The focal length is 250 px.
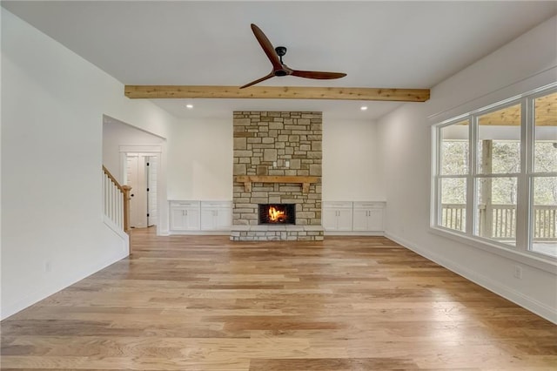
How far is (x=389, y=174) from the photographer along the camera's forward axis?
5824 mm

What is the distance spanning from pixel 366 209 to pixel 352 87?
302 centimetres

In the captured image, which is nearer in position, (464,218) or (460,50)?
(460,50)

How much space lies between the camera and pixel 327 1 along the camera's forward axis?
7.16 ft

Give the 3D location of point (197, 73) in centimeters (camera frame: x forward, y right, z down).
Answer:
(366, -118, -164)

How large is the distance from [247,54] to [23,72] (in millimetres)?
2310

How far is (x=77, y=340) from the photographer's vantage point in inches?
79.8

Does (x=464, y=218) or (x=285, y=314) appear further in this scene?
(x=464, y=218)

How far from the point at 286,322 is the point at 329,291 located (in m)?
0.85

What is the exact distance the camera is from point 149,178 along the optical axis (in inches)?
282

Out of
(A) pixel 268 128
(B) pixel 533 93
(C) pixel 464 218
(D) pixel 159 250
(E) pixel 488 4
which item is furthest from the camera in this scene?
(A) pixel 268 128

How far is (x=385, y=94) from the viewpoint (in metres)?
4.27

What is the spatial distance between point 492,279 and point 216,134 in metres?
5.87

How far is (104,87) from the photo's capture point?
369cm

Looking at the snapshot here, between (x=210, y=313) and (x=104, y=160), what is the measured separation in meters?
5.73

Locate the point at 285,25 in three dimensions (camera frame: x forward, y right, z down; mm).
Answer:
(2500, 74, -1600)

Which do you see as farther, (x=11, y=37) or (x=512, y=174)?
(x=512, y=174)

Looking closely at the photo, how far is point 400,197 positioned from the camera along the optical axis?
530 cm

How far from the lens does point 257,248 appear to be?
4883mm

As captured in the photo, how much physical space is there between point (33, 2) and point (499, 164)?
519cm

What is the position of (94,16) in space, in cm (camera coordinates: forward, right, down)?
(239, -176, -161)

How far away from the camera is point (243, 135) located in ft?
19.1

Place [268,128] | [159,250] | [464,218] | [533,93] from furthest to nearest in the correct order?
[268,128] > [159,250] > [464,218] > [533,93]
